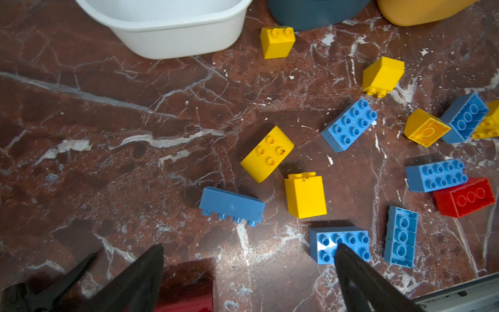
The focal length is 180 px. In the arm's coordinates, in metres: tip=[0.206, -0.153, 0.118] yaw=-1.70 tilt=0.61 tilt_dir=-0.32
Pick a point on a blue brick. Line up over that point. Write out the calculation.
Blue brick: at (357, 117)
Spot straight below the gripper: (235, 221)
Offset right in the image ~ 0.152 m
Offset up in the image ~ 0.111 m
Image right, in the arm's axes = (cos(yaw), sin(yaw)) = (cos(-1.70), sin(-1.70)) = (-0.129, -0.992)
Image up, in the arm's axes = (-sin(yaw), cos(yaw)) = (0.992, -0.129)
Move = offset right * image right + offset up * image up = 0.152 * (-0.129, -0.992) + 0.111 * (0.992, -0.129) = (0.091, -0.165) m
Target = tip + move = (0.206, -0.153) + (0.091, -0.165) = (0.297, -0.318) m
Distance to move = sqrt(0.091**2 + (-0.165)**2) = 0.188 m
Lined up to begin with (within 0.02 m)? 0.188 >= 0.02, so no
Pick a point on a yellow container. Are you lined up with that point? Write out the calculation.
Yellow container: at (404, 12)
Spot straight below the gripper: (235, 221)
Offset right in the image ~ 0.226 m
Offset up in the image ~ 0.248 m
Image right, in the arm's axes = (cos(yaw), sin(yaw)) = (cos(-1.70), sin(-1.70)) = (-0.129, -0.992)
Image up, in the arm's axes = (-sin(yaw), cos(yaw)) = (0.992, -0.129)
Move = offset right * image right + offset up * image up = 0.226 * (-0.129, -0.992) + 0.248 * (0.992, -0.129) = (0.217, -0.256) m
Target = tip + move = (0.206, -0.153) + (0.217, -0.256) = (0.423, -0.409) m
Distance to move = sqrt(0.217**2 + (-0.256)**2) = 0.336 m
Lined up (within 0.02 m)? 0.336 >= 0.02, so no
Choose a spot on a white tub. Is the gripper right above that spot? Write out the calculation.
White tub: at (163, 28)
Spot straight below the gripper: (235, 221)
Offset right in the image ~ -0.066 m
Offset up in the image ~ 0.160 m
Image right, in the arm's axes = (cos(yaw), sin(yaw)) = (cos(-1.70), sin(-1.70)) = (-0.129, -0.992)
Image up, in the arm's axes = (-sin(yaw), cos(yaw)) = (0.992, -0.129)
Move = offset right * image right + offset up * image up = -0.066 * (-0.129, -0.992) + 0.160 * (0.992, -0.129) = (0.167, 0.045) m
Target = tip + move = (0.206, -0.153) + (0.167, 0.045) = (0.373, -0.108) m
Distance to move = sqrt(0.167**2 + 0.045**2) = 0.173 m
Lined up (within 0.02 m)? 0.173 >= 0.02, so no
